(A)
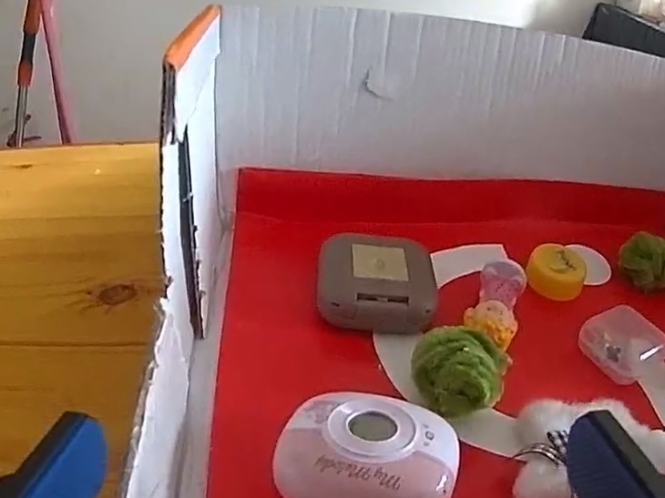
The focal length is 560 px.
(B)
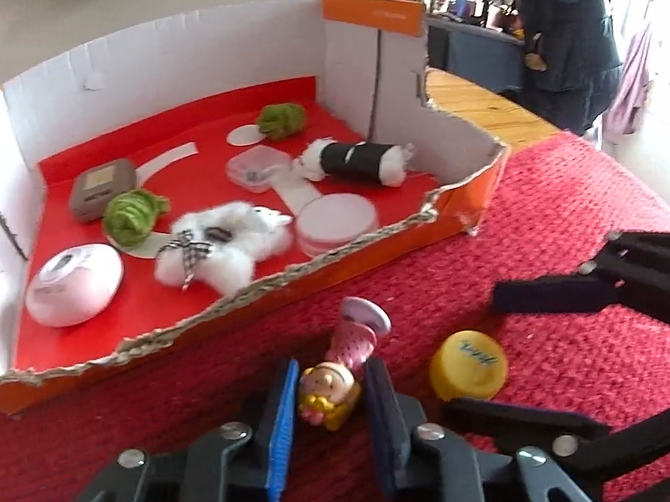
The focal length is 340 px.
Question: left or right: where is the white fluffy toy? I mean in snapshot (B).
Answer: left

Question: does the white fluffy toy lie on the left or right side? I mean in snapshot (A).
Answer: right

